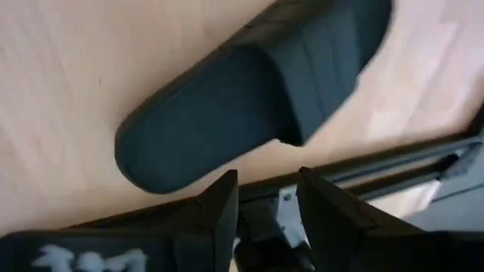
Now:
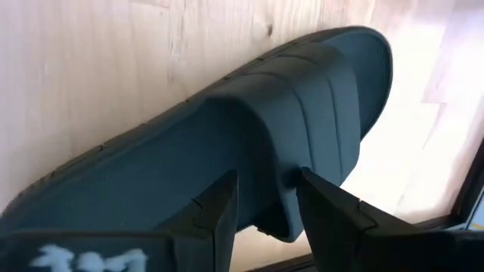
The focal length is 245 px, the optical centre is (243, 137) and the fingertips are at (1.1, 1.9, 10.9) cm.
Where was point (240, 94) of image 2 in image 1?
[260, 42]
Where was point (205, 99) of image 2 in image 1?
[233, 47]
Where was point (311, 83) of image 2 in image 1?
[314, 27]
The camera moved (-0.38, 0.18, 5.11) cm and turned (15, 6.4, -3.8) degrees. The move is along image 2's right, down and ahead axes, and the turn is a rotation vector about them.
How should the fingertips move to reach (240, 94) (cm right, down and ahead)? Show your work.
Same point in image 1: (260, 42)
Lens distortion: small
Without the rotation = (260, 42) rotated by (-15, -6.4, 3.8) degrees = (236, 111)
Shift in y = 111 - 94 = 17 px
Pixels from centre = 111 - 137 = -26 px
Depth = (focal length * move down - pixels from centre * move ahead) / shift = (245 * 0.18 - (-26) * 5.11) / 17 = (44.1 - (-132.86)) / 17 = 176.96 / 17 = 10.4 cm
Right of the camera = (x - centre x) * depth / focal length = (240 - 243) * 10.4 / 245 = -0.1 cm
Down from the camera = (y - centre y) * depth / focal length = (94 - 137) * 10.4 / 245 = -1.8 cm
From the fingertips = (right, down, depth) - fingertips = (-0.1, -1.8, 10.4) - (1.1, 1.9, 10.9) = (-1.2, -3.7, -0.5) cm
Between the fingers? no
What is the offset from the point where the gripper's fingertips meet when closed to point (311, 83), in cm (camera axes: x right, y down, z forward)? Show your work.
Same point in image 1: (314, 27)
Lens distortion: small
Without the rotation = (314, 27) rotated by (-15, -6.4, 3.8) degrees = (285, 103)
Shift in x = 285 - 311 = -26 px
Pixels from centre = 285 - 243 = 42 px
Depth = (focal length * move right - pixels from centre * move ahead) / shift = (245 * (-0.38) - 42 * 5.11) / (-26) = (-93.1 - 214.62) / (-26) = -307.72 / (-26) = 11.8 cm
Right of the camera = (x - centre x) * depth / focal length = (311 - 243) * 11.8 / 245 = 3.3 cm
Down from the camera = (y - centre y) * depth / focal length = (83 - 137) * 11.8 / 245 = -2.6 cm
From the fingertips = (right, down, depth) - fingertips = (3.3, -2.6, 11.8) - (1.1, 1.9, 10.9) = (2.2, -4.5, 0.9) cm
Between the fingers? no
